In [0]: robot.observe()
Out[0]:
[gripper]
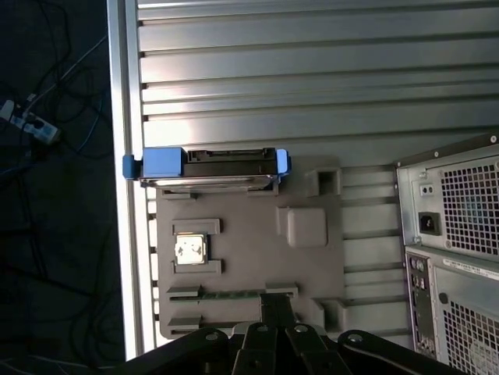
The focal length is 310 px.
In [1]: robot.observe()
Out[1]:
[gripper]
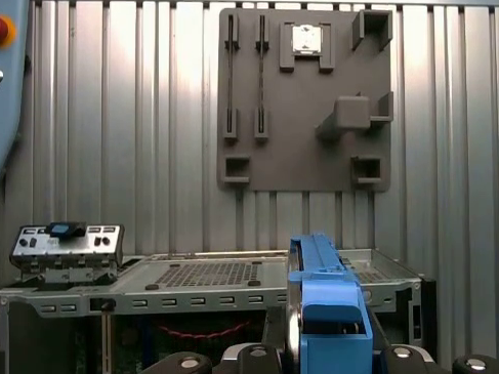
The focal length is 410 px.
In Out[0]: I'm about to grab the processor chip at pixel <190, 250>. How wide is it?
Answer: 3.5 cm
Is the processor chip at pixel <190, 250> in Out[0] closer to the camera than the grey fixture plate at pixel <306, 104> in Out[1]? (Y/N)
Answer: Y
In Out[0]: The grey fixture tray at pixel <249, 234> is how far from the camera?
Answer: 36.2 cm
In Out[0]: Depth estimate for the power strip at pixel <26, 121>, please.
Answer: 114.1 cm
